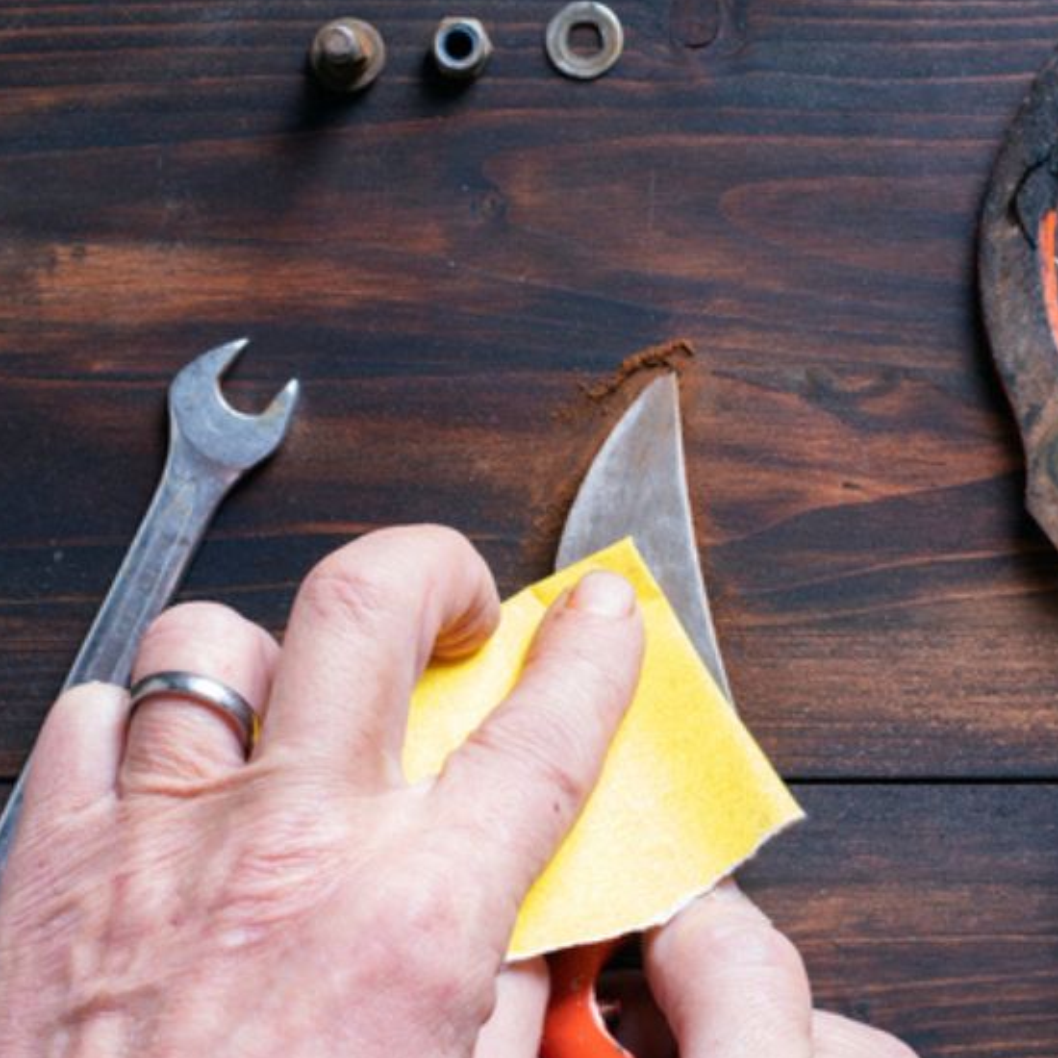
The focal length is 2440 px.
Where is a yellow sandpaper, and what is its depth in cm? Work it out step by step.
Location: (647, 774)
Edge pixels: (508, 603), (701, 891)
Size in pixels = √((701 − 508)² + (891 − 603)²) = 347 px
Physical size ≈ 5.2 cm
Distance = focal length × physical size / size in pixels = 2440 × 5.2 / 347 = 36.6 cm
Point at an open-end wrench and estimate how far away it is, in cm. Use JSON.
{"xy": [100, 660], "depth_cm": 39.1}
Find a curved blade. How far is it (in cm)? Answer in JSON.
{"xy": [1033, 335], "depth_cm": 38.8}
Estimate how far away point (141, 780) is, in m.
0.335
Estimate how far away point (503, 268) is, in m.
0.400
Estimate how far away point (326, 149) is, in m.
0.403
